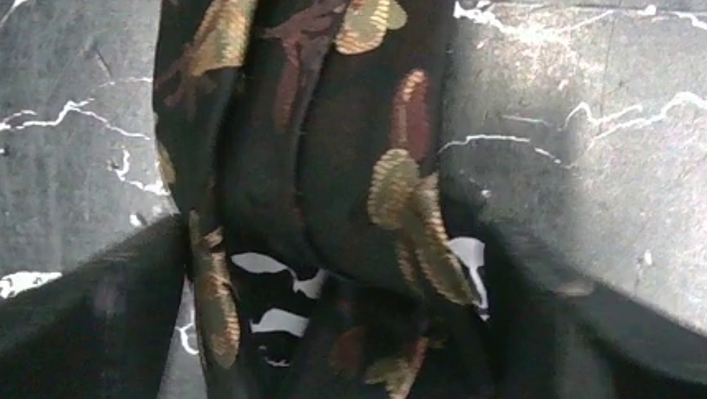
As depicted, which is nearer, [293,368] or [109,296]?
[109,296]

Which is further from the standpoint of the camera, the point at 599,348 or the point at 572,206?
the point at 572,206

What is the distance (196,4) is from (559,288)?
3.17 inches

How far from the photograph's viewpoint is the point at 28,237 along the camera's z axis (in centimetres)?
17.5

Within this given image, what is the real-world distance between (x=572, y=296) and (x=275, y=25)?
70mm

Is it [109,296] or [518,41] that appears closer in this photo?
[109,296]

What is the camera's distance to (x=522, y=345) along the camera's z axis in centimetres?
11.2

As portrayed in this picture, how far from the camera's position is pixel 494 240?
5.19 inches

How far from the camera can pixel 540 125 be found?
0.511ft

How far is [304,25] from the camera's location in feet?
0.413

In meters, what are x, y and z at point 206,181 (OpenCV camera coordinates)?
(-0.027, -0.004, 0.134)

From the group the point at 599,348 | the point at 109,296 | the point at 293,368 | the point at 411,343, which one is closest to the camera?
the point at 599,348

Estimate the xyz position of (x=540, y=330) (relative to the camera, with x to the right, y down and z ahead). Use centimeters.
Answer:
(2.6, 1.8, 10.1)

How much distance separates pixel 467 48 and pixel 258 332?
82 millimetres

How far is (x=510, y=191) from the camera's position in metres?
0.159

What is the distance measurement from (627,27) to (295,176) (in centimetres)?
8.0

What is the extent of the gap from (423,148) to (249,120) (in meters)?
0.033

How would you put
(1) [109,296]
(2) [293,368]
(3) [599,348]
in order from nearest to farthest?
(3) [599,348] → (1) [109,296] → (2) [293,368]

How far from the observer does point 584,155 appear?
0.512 feet

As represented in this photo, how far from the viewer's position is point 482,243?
14.9 cm

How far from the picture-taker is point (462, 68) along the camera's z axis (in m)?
0.155

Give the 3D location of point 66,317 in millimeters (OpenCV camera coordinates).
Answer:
(-36, 15, 92)

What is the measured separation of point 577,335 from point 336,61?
0.207ft
